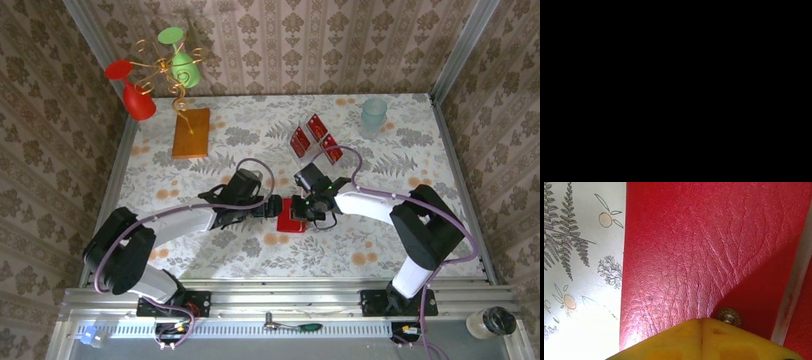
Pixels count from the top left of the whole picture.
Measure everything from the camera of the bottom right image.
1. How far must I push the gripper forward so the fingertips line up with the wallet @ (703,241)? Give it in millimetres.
12
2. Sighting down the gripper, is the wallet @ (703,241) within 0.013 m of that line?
no
